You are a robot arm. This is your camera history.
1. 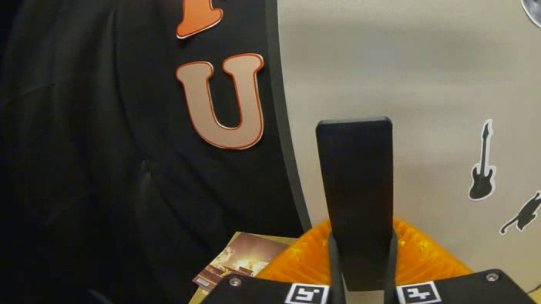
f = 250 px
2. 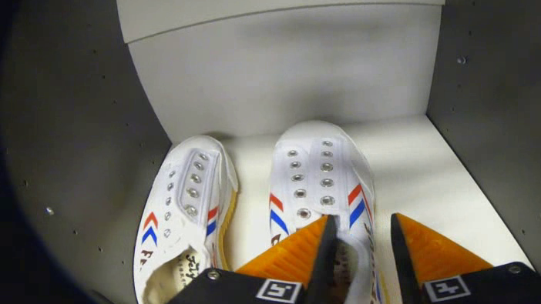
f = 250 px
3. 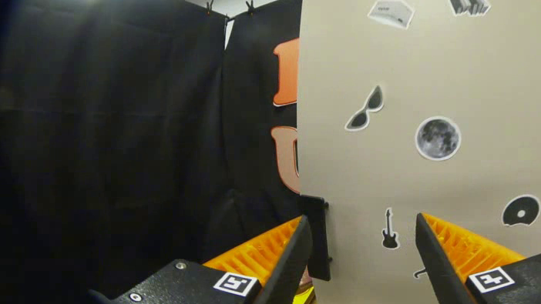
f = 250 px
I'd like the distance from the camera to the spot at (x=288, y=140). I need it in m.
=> 0.896 m
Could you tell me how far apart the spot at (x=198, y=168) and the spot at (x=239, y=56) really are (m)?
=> 0.566 m
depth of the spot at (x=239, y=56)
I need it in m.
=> 1.035 m
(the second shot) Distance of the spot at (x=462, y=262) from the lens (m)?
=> 0.071 m
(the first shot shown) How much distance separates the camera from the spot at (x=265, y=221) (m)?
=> 0.753 m
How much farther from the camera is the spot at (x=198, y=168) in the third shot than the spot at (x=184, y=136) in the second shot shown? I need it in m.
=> 0.727 m
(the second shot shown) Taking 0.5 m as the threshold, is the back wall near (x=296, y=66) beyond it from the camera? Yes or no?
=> No
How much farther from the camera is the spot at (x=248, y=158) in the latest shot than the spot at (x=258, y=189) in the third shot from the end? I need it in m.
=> 0.307 m
